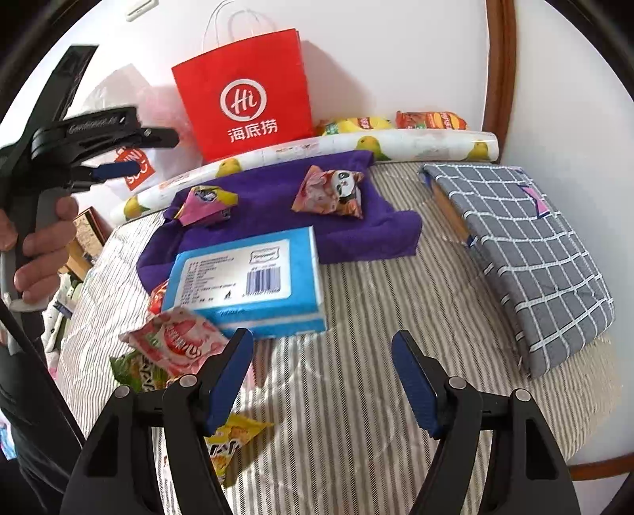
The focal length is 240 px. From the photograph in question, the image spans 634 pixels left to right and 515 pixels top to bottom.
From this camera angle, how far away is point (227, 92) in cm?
31.8

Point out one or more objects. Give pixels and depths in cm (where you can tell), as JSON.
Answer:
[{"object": "yellow packet", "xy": [230, 440], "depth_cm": 14.0}, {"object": "red packet", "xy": [159, 297]}, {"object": "pink strawberry packet", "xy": [178, 341], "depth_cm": 17.6}]

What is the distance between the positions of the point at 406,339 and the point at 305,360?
0.455ft

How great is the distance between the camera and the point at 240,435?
14.8 centimetres

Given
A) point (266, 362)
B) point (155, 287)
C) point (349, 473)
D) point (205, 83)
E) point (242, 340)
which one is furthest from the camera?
point (205, 83)

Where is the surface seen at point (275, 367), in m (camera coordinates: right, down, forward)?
(-0.043, 0.090, 0.209)

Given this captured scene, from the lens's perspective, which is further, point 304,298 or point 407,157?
point 407,157

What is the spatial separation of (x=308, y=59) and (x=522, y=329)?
1.899 feet

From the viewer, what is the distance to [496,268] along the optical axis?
208 millimetres

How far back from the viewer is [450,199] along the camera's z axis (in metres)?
0.286

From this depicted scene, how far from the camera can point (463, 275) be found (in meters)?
0.246

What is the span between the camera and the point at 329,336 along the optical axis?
0.223 m

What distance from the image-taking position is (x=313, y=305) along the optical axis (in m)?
0.187

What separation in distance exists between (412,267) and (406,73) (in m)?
0.468

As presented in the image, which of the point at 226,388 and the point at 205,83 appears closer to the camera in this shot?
the point at 226,388

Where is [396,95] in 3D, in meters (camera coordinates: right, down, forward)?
(0.171, -0.400, 0.439)

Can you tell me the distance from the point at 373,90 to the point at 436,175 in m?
0.297

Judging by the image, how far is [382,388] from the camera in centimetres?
18.7
